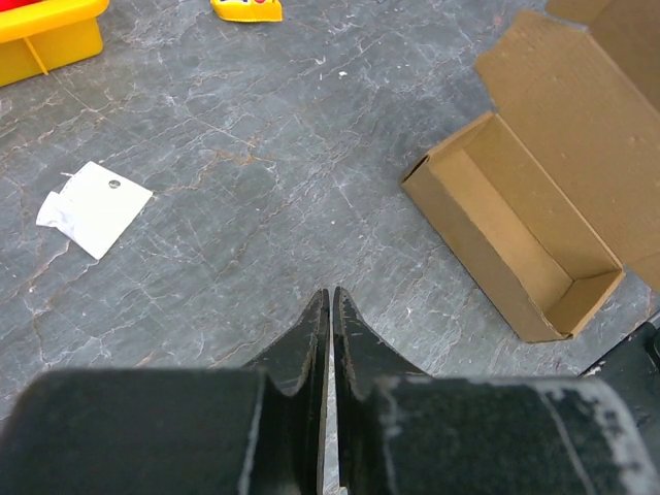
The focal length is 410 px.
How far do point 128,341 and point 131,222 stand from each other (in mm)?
87

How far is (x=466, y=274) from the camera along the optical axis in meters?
0.360

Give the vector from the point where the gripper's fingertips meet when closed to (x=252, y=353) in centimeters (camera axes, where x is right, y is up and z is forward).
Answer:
(-5.8, -5.6, 14.2)

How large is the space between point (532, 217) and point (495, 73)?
0.448 ft

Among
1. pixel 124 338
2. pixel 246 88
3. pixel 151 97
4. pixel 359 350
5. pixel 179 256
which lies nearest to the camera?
pixel 359 350

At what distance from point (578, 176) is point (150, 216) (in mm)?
347

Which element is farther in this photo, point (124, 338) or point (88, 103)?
point (88, 103)

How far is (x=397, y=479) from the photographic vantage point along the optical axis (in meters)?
0.029

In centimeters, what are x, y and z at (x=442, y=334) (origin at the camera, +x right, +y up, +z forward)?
(8.9, -7.2, 33.6)

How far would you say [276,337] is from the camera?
30.0 cm

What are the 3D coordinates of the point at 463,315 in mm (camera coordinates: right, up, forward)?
(109, -57, 347)

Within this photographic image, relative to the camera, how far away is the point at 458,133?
0.341 meters

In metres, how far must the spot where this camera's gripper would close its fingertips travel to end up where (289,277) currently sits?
0.170

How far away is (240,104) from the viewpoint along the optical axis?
0.350 meters

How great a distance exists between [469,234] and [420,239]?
0.043 meters

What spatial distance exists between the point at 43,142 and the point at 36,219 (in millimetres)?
61

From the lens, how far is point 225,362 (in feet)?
0.934

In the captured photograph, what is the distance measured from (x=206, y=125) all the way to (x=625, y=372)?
17.23 inches

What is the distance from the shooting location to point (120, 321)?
0.275 m

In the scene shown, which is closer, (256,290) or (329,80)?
(256,290)

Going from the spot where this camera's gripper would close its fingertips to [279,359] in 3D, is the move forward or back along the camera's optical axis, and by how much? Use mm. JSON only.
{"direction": "back", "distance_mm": 65}

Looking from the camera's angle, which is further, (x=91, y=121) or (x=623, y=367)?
(x=623, y=367)

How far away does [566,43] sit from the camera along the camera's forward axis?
29.2 centimetres

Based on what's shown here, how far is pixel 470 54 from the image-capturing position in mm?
448

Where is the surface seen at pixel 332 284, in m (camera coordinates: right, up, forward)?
(-0.003, -0.028, 0.324)

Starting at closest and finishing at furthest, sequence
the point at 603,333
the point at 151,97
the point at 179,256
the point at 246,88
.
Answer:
the point at 179,256 < the point at 151,97 < the point at 246,88 < the point at 603,333

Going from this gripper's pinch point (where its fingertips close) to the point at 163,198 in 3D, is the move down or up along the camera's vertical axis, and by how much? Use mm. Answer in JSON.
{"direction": "up", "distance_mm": 58}
